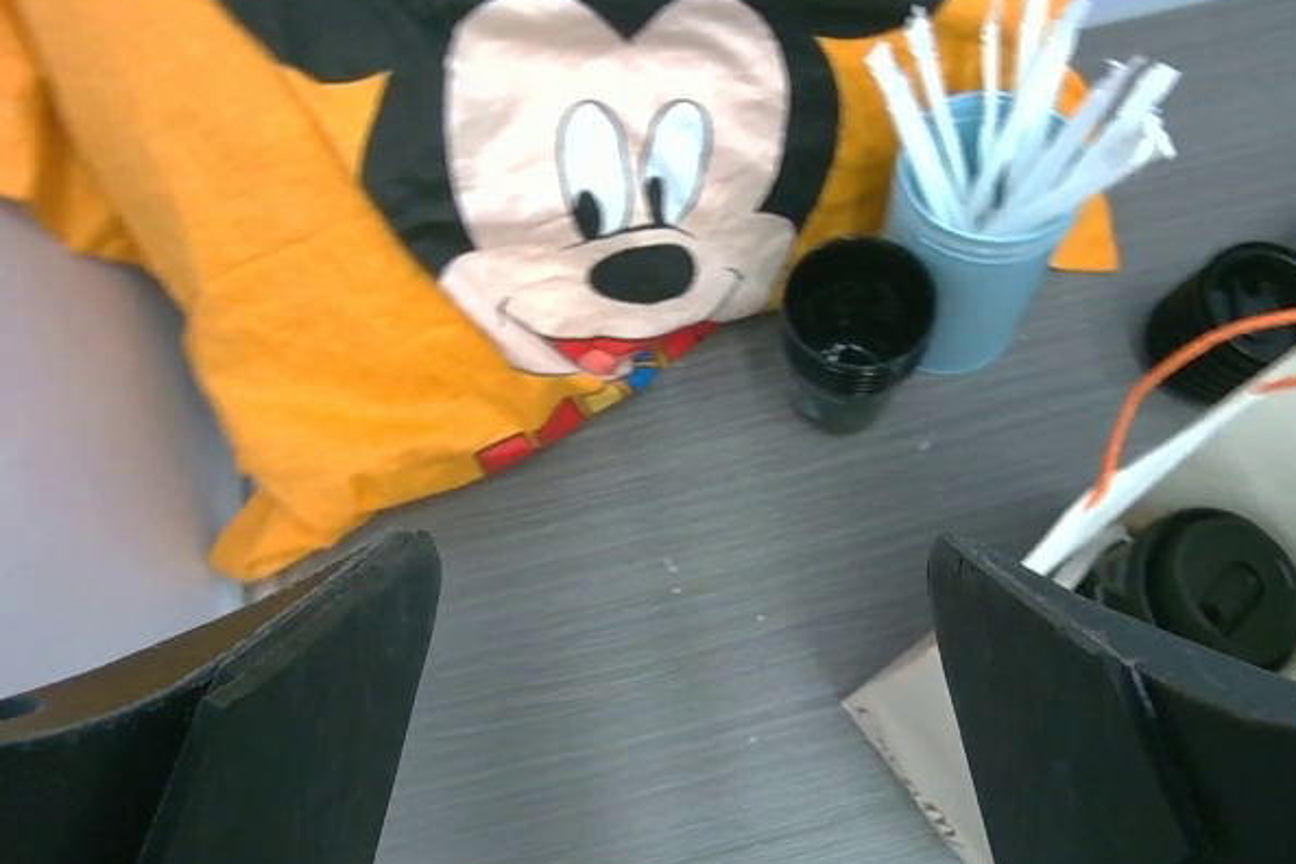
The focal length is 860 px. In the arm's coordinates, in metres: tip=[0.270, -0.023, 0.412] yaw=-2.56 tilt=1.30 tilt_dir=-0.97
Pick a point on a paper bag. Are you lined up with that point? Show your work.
Paper bag: at (1292, 454)
Spot straight below the gripper: (735, 748)
Gap right in the picture ≈ 0.252 m
Gap up in the picture ≈ 0.103 m
Picture right, in the arm's axes = (cos(yaw), sin(yaw)) = (cos(-2.56), sin(-2.56)) = (-0.836, -0.549)
Picture up, in the arm's axes = (-sin(yaw), cos(yaw)) = (0.549, -0.836)
Move = gap right · picture right + gap up · picture up = 0.252 · (-0.836, -0.549) + 0.103 · (0.549, -0.836) = (-0.154, -0.224) m
New position = tip + move = (0.270, -0.023) + (-0.154, -0.224) = (0.116, -0.247) m
Distance to move = √((-0.154)² + (-0.224)²) = 0.272 m
Lined up (within 0.02 m)? 0.272 ≥ 0.02, so no
